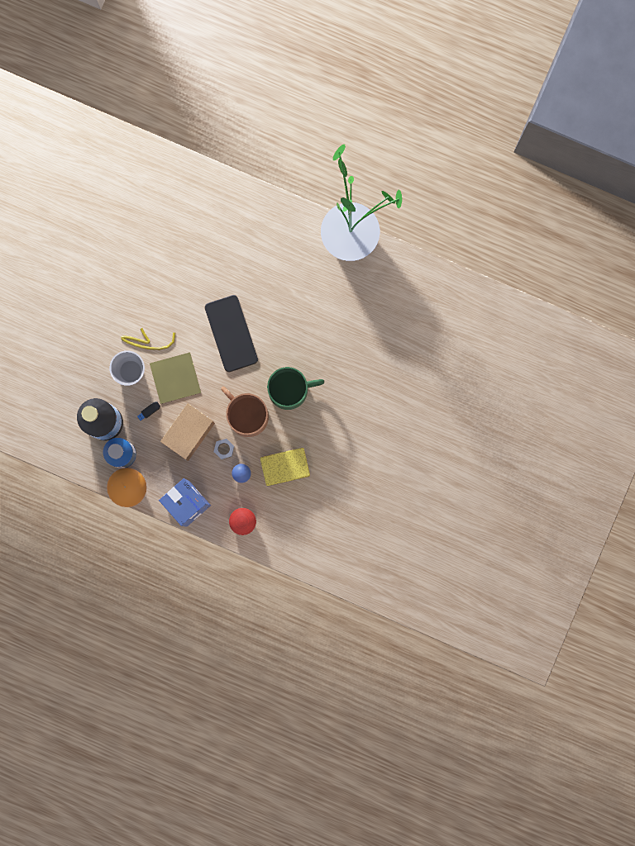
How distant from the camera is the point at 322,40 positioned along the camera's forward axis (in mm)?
5338

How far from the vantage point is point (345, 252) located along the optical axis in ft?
13.919

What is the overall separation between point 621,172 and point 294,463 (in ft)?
4.221

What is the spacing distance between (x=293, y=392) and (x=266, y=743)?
1260mm

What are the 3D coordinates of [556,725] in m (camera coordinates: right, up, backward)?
(0.604, -0.767, -5.234)

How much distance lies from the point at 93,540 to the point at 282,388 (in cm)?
111.9

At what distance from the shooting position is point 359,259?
424.2cm

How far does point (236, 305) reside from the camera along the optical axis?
14.232 ft

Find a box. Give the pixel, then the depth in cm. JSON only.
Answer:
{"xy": [188, 432], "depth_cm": 424.7}

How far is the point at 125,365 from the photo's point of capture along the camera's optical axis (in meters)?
4.335

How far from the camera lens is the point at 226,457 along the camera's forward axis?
4307 millimetres

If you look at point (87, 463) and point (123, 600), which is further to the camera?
point (123, 600)

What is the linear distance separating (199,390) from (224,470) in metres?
0.176

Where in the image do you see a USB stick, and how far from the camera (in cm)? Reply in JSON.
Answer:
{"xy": [149, 411], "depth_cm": 432.4}

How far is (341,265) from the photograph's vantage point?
14.275ft

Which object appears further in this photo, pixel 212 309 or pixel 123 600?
pixel 123 600

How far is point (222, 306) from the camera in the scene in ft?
14.231

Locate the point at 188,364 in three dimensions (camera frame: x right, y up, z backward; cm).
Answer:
(-27.0, 12.2, -433.5)

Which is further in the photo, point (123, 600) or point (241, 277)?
point (123, 600)
